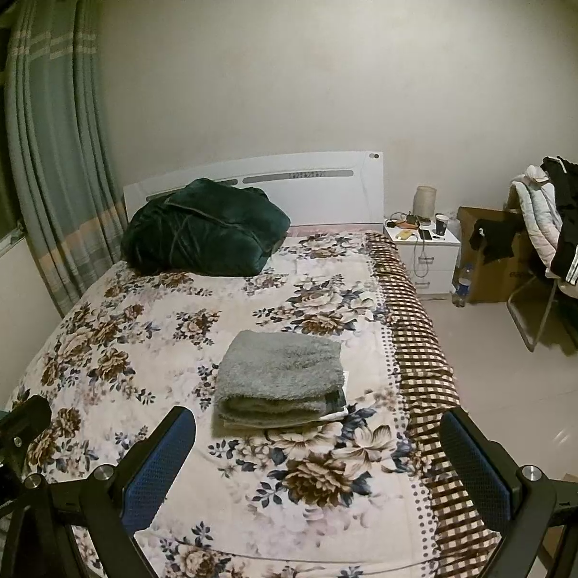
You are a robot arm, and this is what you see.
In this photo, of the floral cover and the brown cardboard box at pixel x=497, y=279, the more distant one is the brown cardboard box.
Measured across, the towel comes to 0.30 m.
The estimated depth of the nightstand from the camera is 1.77 m.
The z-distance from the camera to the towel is 0.67 m.
